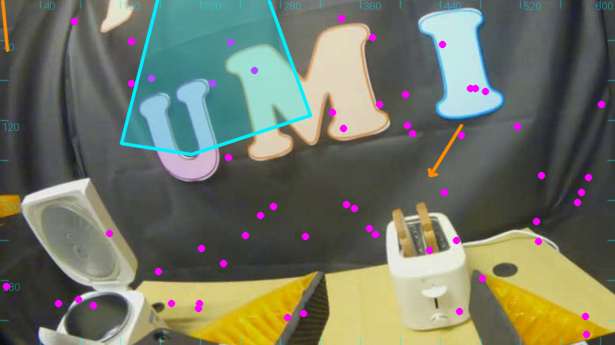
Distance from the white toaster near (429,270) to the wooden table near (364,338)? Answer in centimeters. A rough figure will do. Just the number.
22
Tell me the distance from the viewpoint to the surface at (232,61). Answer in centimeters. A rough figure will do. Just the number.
76
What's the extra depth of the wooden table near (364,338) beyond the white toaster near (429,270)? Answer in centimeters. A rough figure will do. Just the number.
8
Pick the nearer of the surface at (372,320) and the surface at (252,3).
surface at (372,320)
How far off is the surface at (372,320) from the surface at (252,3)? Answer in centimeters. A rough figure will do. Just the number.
90
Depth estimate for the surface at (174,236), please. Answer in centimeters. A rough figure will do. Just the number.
92
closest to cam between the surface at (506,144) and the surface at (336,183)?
surface at (506,144)
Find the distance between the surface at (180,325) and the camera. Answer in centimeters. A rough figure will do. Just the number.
64
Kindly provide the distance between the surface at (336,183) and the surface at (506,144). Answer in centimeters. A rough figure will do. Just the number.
44
